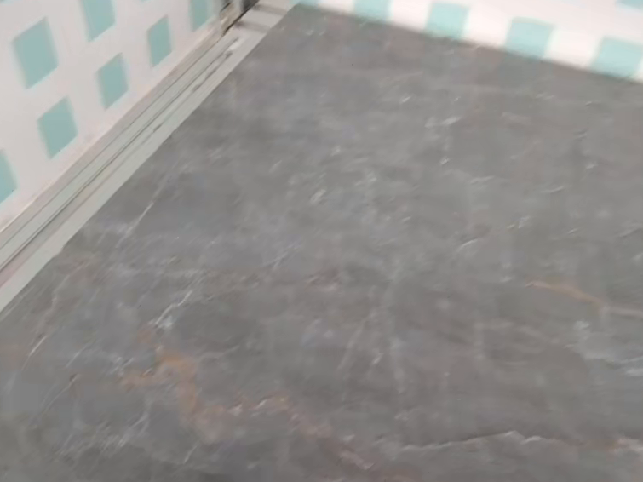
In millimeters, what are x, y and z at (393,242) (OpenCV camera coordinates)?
(32, 2, 283)

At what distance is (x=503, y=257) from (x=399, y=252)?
0.155ft

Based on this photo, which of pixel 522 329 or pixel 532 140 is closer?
pixel 522 329

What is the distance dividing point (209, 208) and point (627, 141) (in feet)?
0.780

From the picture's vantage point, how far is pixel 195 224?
284mm

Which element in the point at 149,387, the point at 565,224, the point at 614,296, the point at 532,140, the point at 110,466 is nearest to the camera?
the point at 110,466

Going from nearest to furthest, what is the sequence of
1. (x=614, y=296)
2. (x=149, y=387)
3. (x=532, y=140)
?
(x=149, y=387) → (x=614, y=296) → (x=532, y=140)

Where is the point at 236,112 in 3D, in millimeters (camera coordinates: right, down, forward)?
(-55, -74, 357)

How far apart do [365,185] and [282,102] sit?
91 millimetres

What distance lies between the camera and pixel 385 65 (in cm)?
39.9

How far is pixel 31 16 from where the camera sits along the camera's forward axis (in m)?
0.328

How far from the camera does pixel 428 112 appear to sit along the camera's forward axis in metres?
0.363

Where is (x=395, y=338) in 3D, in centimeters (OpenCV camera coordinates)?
(2.9, 3.9, 24.4)

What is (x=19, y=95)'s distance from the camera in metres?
0.329

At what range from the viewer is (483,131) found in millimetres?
353

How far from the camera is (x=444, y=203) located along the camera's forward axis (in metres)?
0.305

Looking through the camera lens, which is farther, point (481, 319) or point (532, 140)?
point (532, 140)

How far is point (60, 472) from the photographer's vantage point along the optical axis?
190 millimetres

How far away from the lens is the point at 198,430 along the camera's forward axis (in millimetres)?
206

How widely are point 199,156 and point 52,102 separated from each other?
11.3cm

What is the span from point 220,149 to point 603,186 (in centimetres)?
20.4

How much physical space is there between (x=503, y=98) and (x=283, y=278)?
0.197 meters

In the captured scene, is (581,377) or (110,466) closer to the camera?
(110,466)
